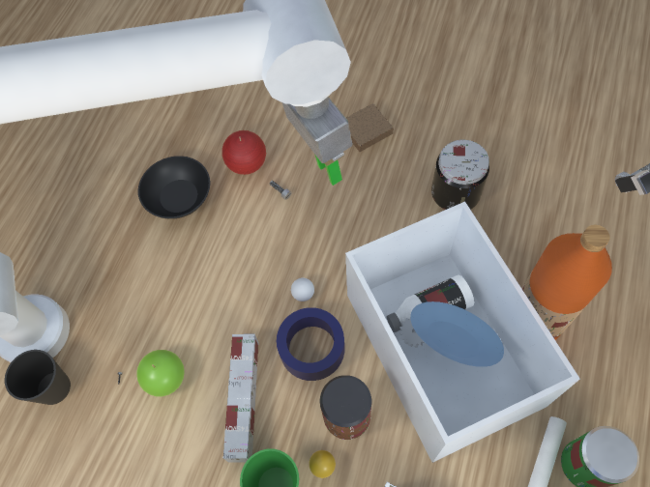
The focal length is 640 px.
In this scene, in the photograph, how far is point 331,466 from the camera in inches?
37.30

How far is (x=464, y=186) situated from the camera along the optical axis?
1.079 metres

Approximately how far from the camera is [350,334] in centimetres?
107.0

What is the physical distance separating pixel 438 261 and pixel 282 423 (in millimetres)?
380

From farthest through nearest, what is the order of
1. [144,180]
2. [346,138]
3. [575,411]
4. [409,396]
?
[144,180] > [575,411] > [409,396] > [346,138]

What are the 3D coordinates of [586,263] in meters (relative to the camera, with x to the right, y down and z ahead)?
(0.328, 0.025, 0.810)

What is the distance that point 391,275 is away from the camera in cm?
108.9

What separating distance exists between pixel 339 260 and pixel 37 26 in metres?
0.889

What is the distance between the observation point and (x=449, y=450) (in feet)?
3.031

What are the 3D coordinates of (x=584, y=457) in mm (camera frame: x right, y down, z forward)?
(348, 287, 867)

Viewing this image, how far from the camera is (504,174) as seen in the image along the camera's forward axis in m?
1.193

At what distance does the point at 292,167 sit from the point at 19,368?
0.582 metres

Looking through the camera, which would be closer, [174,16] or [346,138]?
[346,138]

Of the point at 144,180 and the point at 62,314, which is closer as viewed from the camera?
the point at 62,314

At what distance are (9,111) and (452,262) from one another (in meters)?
0.745

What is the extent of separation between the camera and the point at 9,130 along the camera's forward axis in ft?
4.250

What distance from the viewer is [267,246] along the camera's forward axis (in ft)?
3.774

